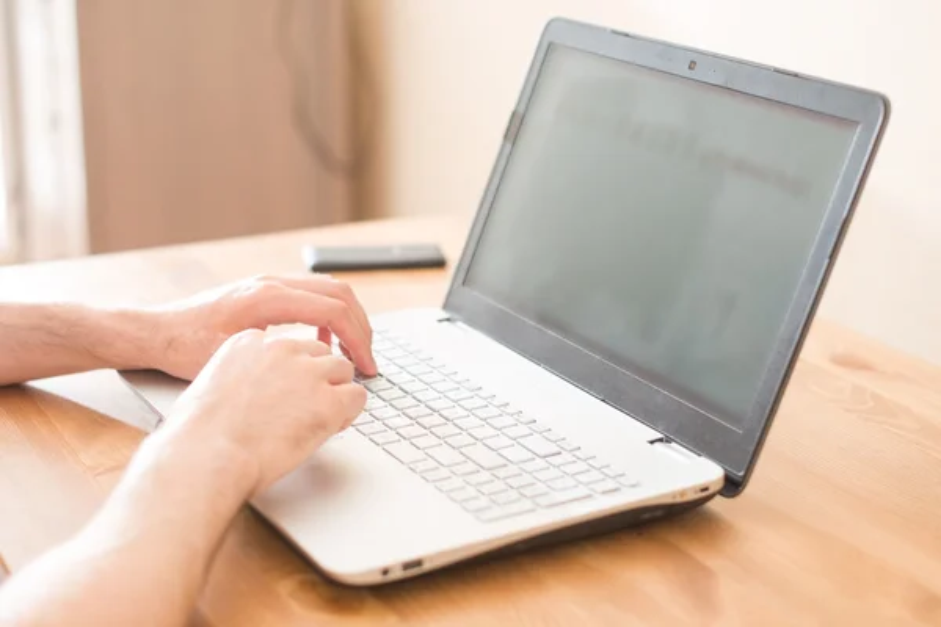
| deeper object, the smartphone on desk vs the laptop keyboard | the smartphone on desk |
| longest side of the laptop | 1.4 ft |
